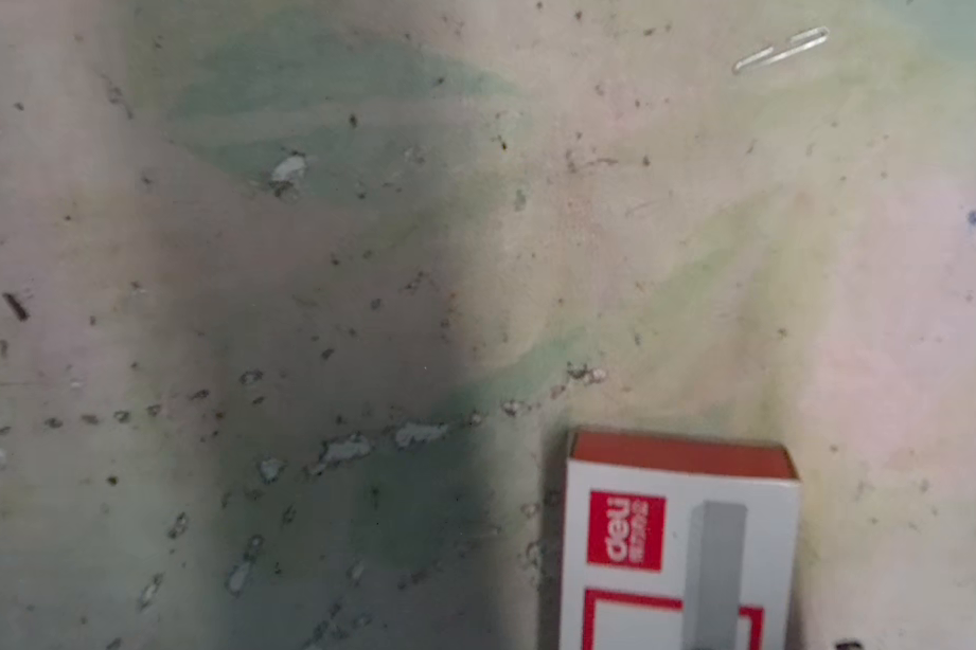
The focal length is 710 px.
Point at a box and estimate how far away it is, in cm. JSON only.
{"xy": [681, 510], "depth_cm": 9.4}
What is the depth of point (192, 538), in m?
0.116
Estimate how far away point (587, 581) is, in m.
0.097
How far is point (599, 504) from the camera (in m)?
0.095
